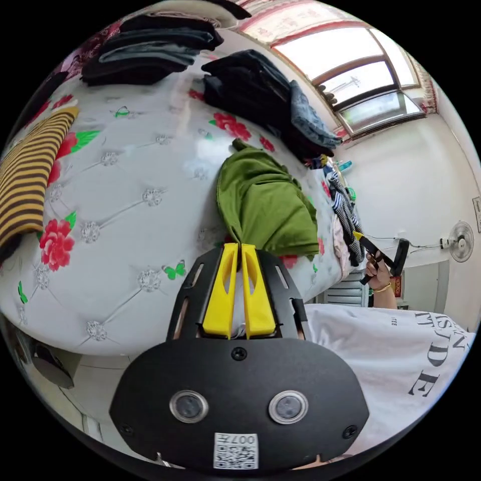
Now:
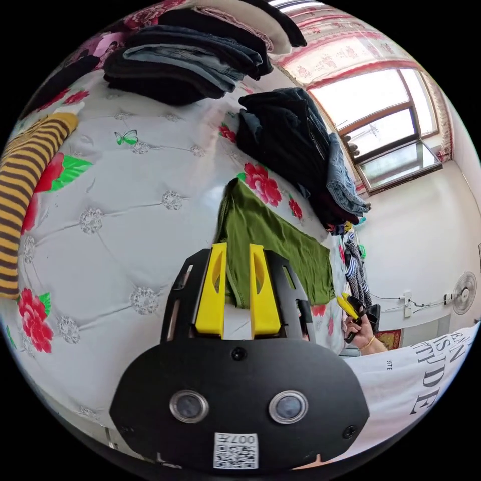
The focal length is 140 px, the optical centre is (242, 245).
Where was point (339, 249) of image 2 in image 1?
[322, 184]
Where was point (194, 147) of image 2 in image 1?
[171, 108]
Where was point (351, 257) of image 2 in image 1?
[337, 192]
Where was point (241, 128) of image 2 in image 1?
[207, 89]
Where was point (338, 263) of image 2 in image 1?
[322, 196]
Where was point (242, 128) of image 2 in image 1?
[207, 88]
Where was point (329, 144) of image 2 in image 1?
[290, 89]
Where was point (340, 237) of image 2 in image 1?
[322, 173]
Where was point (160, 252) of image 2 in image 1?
[160, 169]
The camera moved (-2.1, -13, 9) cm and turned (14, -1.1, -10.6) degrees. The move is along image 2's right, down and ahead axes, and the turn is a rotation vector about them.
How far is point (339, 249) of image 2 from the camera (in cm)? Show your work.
Match in image 1: (322, 184)
Lens distortion: too large to triangulate
Depth ≈ 83.5 cm
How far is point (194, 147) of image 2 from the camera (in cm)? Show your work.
Match in image 1: (171, 108)
Lens distortion: too large to triangulate
Depth ≈ 26.6 cm
